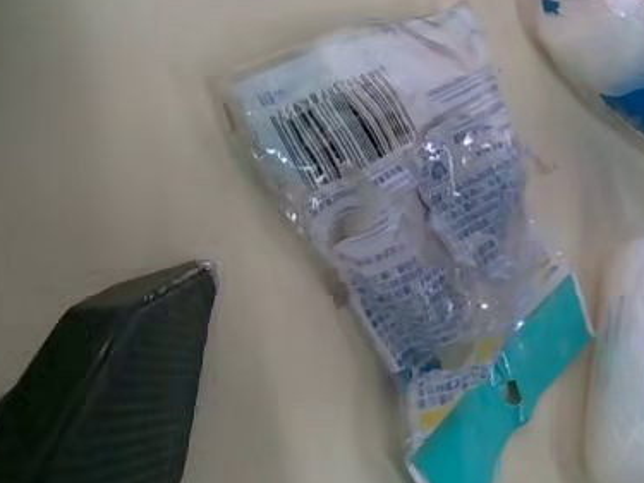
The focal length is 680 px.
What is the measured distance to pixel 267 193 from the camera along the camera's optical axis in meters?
0.112

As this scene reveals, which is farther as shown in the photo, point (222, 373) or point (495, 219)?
point (495, 219)

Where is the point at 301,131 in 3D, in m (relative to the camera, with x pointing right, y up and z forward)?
(-0.003, 0.018, 0.112)

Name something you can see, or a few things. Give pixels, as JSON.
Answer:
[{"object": "clear packet", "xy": [407, 232]}]

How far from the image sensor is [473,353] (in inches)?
4.83

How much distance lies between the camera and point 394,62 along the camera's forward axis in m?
0.123

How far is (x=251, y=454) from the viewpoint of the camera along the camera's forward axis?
101 millimetres

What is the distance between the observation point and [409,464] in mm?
111

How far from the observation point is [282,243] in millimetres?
112

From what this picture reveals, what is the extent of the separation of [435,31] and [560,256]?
6.0 cm

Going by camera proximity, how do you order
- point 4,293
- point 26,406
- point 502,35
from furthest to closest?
point 502,35
point 4,293
point 26,406

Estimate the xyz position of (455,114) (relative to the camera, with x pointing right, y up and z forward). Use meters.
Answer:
(0.026, 0.025, 0.130)

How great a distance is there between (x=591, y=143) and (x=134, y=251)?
14.5 cm

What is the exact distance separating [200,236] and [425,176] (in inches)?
1.67

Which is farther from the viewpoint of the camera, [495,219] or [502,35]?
[502,35]

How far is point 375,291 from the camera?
0.117 meters

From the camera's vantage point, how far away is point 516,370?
129 mm

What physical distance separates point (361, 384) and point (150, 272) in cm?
4.1
